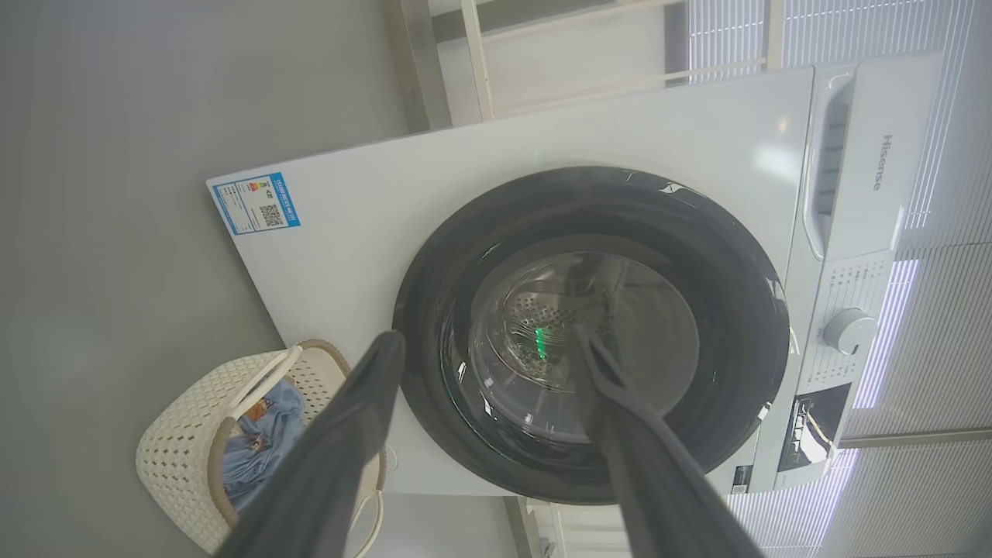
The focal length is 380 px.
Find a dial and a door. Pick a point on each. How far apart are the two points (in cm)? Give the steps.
Dial: pixel (849, 328), depth ≈ 44.3 cm
Door: pixel (729, 310), depth ≈ 42.9 cm
Difference across the image ≈ 15.9 cm
Depth difference = 44.3 - 42.9 = 1.4 cm
Straight-line distance = √(difference across the image² + depth difference²) = √(15.9² + 1.4²) = 16.0 cm
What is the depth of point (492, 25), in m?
1.118
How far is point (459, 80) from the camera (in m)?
1.205
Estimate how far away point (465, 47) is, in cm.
118.1
